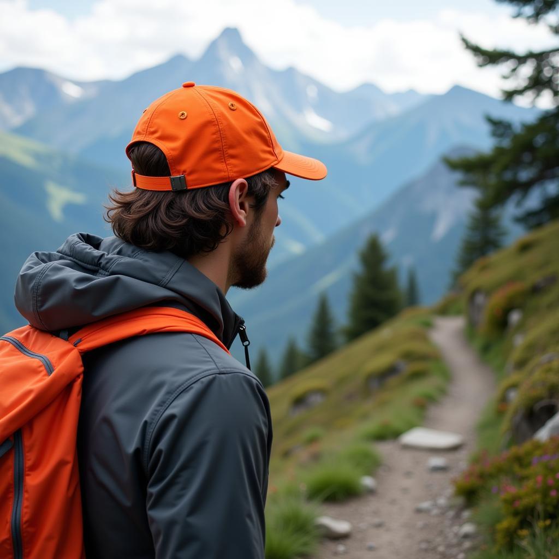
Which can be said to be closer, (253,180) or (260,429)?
(260,429)

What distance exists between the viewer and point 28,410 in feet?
5.51

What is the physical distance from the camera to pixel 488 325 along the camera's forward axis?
57.5ft

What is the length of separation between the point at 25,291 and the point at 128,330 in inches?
18.2

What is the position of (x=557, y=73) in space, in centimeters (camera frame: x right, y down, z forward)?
(789, -586, 1630)

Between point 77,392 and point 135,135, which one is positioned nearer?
point 77,392

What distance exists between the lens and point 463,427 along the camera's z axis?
40.1 ft

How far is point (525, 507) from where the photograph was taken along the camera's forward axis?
15.7 feet

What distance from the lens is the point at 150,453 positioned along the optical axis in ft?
5.32

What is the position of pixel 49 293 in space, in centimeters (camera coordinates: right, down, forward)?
(-78, 5, 194)

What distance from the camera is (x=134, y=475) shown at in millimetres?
1649

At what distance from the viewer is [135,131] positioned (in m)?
2.28

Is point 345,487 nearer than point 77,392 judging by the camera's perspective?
No

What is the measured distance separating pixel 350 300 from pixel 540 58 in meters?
30.0

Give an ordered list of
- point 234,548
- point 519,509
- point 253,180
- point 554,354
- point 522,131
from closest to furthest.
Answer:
point 234,548 < point 253,180 < point 519,509 < point 554,354 < point 522,131

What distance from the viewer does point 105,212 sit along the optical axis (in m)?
2.78

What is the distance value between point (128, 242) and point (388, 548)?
5857 mm

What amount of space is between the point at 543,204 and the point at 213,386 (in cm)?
2038

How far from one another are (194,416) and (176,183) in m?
0.93

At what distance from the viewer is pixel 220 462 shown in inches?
60.7

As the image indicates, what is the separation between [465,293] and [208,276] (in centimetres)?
2795

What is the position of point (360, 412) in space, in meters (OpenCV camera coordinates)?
(2.48, 4.11, 17.67)

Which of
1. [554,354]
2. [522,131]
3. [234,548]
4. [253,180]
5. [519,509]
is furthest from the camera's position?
[522,131]
